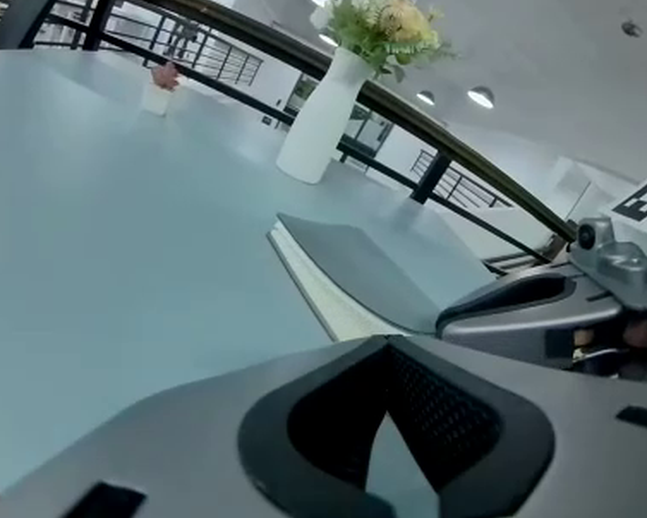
Comparing pixel x=311, y=357 and the barely raised cover at x=380, y=263, the more distant object is the barely raised cover at x=380, y=263.
Of the pair pixel x=165, y=349 and pixel x=306, y=191, the one farther out is pixel x=306, y=191.
The range from the camera to pixel x=546, y=275 is 14 centimeters.
Measured from the camera, the closer of pixel x=395, y=294 and pixel x=443, y=323 is pixel x=443, y=323.
Judging by eye, pixel x=273, y=232 is 28 centimeters from the camera.
Pixel x=311, y=357 and the barely raised cover at x=380, y=263 sit about 25 centimeters from each other.
